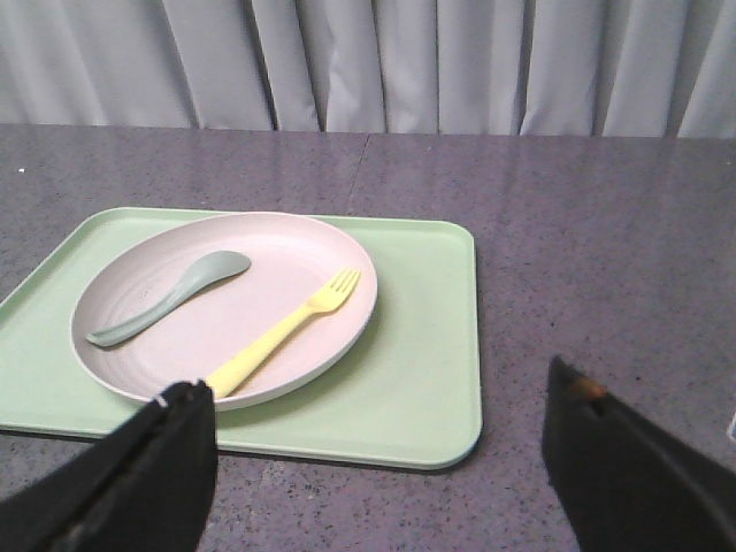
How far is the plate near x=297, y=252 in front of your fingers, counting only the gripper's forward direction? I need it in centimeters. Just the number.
37.4
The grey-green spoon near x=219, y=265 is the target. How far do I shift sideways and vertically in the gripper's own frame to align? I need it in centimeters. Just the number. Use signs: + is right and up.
-12.6, -9.6
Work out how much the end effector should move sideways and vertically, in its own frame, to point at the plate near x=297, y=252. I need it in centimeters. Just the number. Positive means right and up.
-6.5, -9.6
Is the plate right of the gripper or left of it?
left
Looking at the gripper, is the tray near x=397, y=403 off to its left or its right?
right
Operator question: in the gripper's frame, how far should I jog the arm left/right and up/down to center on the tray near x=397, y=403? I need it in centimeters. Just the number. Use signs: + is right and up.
1.7, -14.4
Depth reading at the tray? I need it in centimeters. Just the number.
36.9
